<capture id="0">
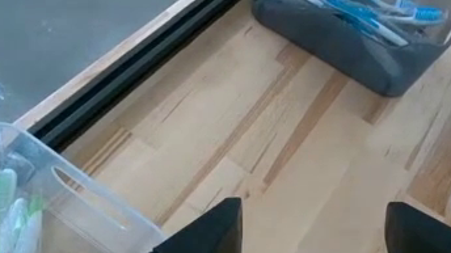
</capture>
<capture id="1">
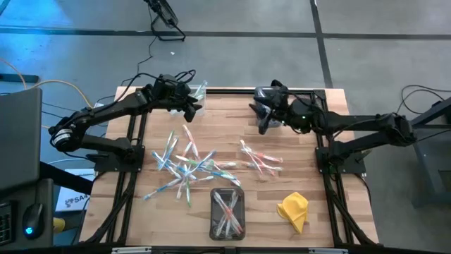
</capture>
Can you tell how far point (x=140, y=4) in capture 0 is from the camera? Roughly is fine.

1.68 meters

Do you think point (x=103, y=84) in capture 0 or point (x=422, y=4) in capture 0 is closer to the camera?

point (x=103, y=84) in capture 0

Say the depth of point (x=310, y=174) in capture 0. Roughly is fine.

0.34 meters

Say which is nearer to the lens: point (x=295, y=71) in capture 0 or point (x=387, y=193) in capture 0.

point (x=387, y=193) in capture 0

